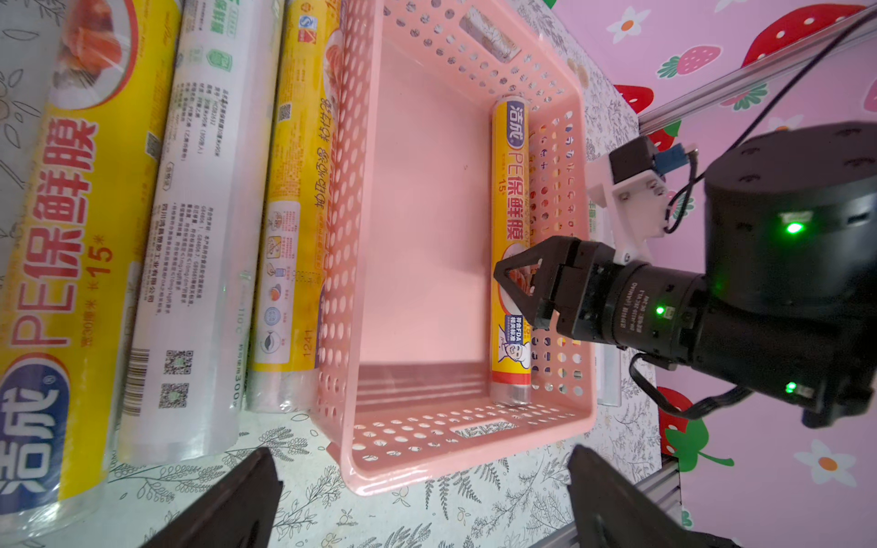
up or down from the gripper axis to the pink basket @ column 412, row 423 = down
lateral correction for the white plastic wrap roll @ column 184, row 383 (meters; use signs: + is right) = -0.111
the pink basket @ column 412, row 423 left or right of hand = left
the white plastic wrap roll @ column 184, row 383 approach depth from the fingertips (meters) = 0.042
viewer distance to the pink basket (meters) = 0.223
